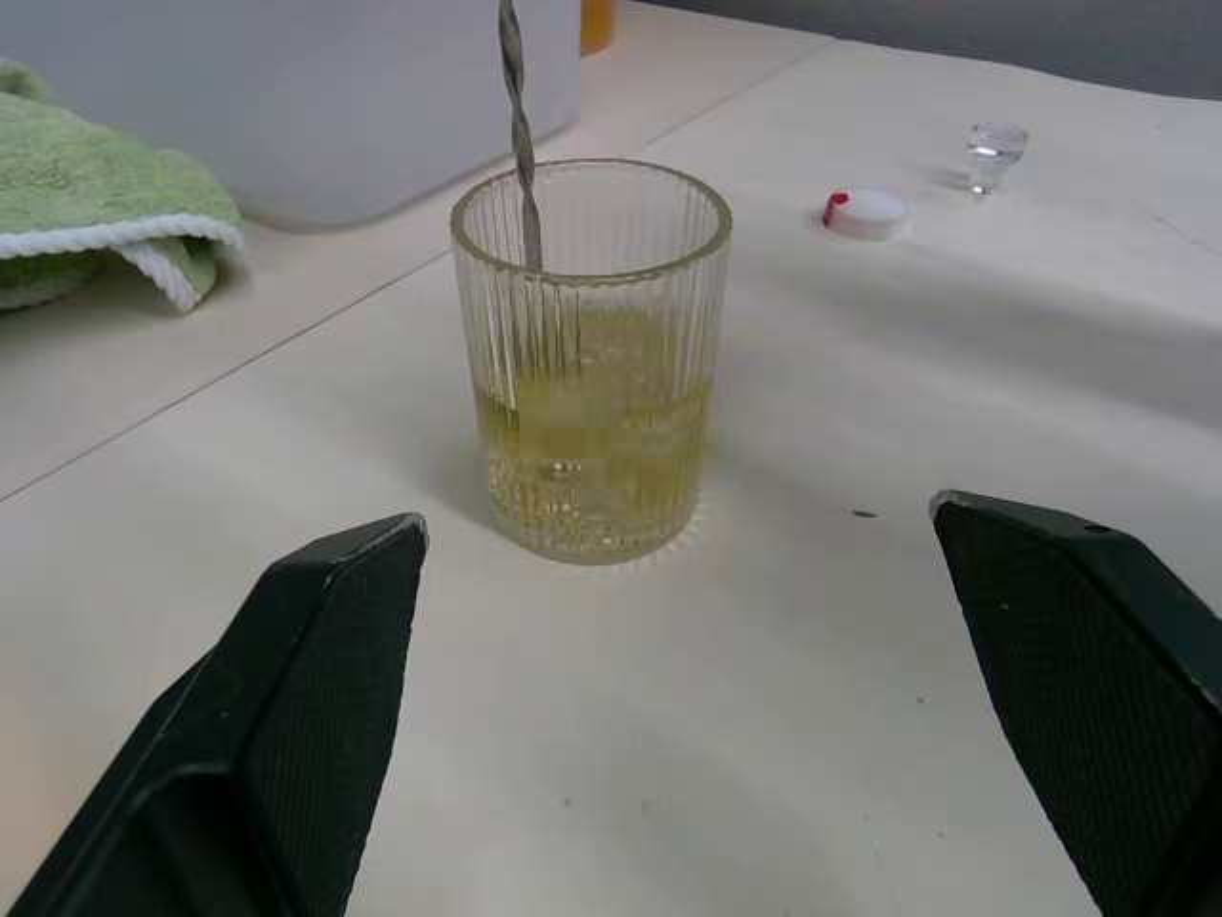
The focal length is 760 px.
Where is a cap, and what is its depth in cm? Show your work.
Pixel: (867, 213)
Opposite edges: (825, 204), (902, 223)
Span in pixels = √((902 − 825)² + (223 − 204)²) = 79 px
Actual span ≈ 3.9 cm
Depth = focal length × actual span / span in pixels = 760 × 3.9 / 79 = 37.5 cm
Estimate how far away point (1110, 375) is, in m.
0.289
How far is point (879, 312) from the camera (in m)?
0.323
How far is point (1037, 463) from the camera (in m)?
0.252
